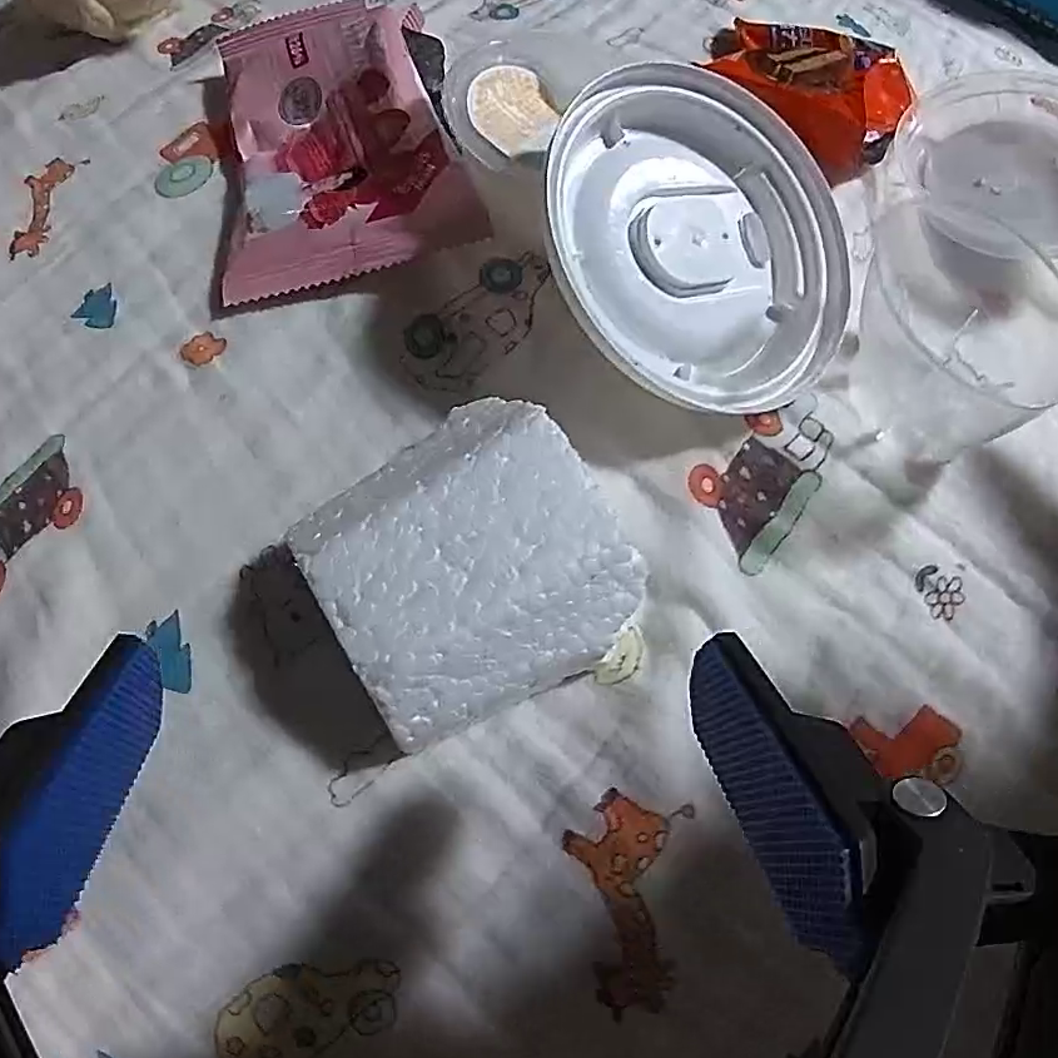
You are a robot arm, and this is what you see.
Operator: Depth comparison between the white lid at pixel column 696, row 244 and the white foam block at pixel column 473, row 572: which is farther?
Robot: The white lid
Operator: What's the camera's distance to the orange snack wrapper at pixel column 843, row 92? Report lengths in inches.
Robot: ~8.4 in
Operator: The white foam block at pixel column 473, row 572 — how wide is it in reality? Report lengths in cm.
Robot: ~6.0 cm
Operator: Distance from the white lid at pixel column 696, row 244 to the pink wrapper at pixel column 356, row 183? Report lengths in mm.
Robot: ~100 mm
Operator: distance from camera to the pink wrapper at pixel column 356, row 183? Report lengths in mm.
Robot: ~220 mm
